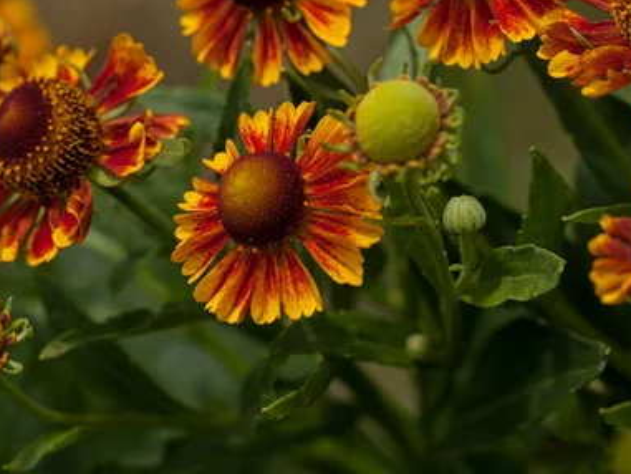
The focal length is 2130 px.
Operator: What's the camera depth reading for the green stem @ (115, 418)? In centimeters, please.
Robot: 46.5 cm.
